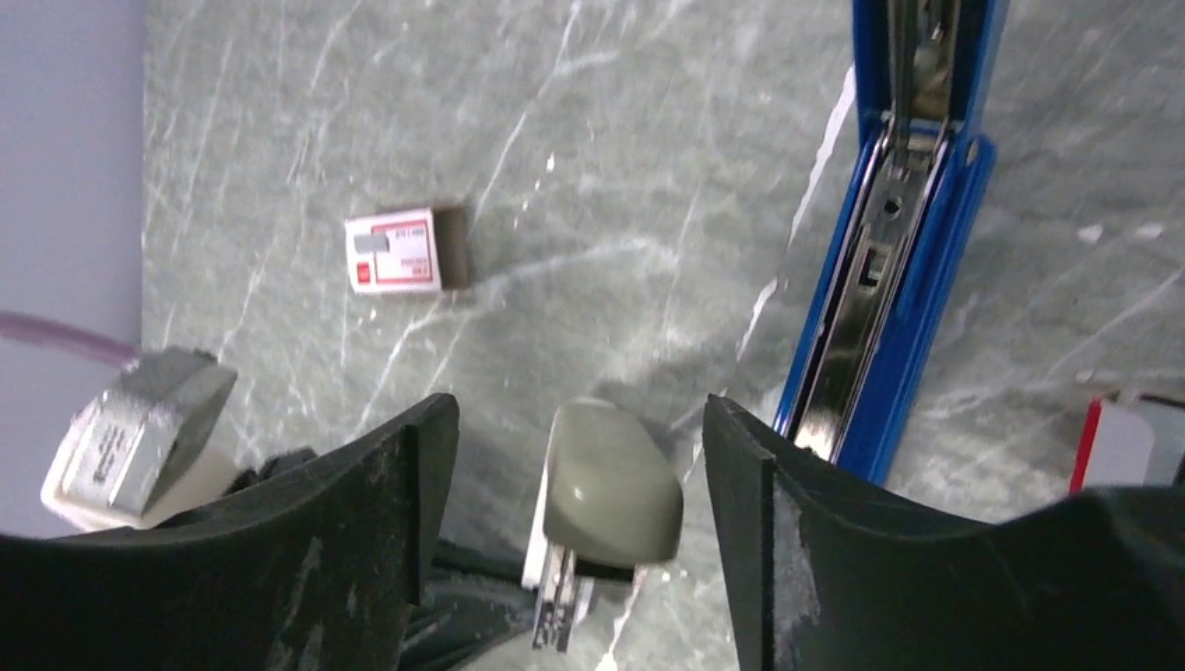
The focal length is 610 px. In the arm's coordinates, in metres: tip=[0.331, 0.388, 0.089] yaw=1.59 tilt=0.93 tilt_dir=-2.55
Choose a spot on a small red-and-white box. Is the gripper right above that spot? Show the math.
Small red-and-white box: pixel (405, 253)
Spot straight below the gripper: (718, 363)
Error right in the image ~ -0.146 m
Error up in the image ~ 0.038 m
Image right, in the arm's axes = (cos(yaw), sin(yaw)) = (cos(1.59), sin(1.59)) = (-0.019, 1.000)
Image up, in the arm's axes = (-sin(yaw), cos(yaw)) = (-1.000, -0.019)
Move = error right * image right + error up * image up = -0.146 * (-0.019, 1.000) + 0.038 * (-1.000, -0.019) = (-0.035, -0.147) m
New position = tip + move = (0.331, 0.388) + (-0.035, -0.147) = (0.296, 0.241) m
Length of the move = sqrt((-0.035)**2 + (-0.147)**2) = 0.151 m
Lined up (within 0.02 m)? 0.151 >= 0.02, so no
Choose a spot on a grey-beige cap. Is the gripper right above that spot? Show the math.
Grey-beige cap: pixel (608, 489)
Spot straight below the gripper: (718, 363)
Error right in the image ~ 0.021 m, ignoring height (the point only appears left of the landing spot because of the viewpoint)
Error up in the image ~ -0.010 m
Image right, in the arm's axes = (cos(yaw), sin(yaw)) = (cos(1.59), sin(1.59)) = (-0.019, 1.000)
Image up, in the arm's axes = (-sin(yaw), cos(yaw)) = (-1.000, -0.019)
Move = error right * image right + error up * image up = 0.021 * (-0.019, 1.000) + (-0.010) * (-1.000, -0.019) = (0.010, 0.021) m
New position = tip + move = (0.331, 0.388) + (0.010, 0.021) = (0.341, 0.409) m
Length of the move = sqrt(0.010**2 + 0.021**2) = 0.023 m
Lined up (within 0.02 m)? 0.023 >= 0.02, so no
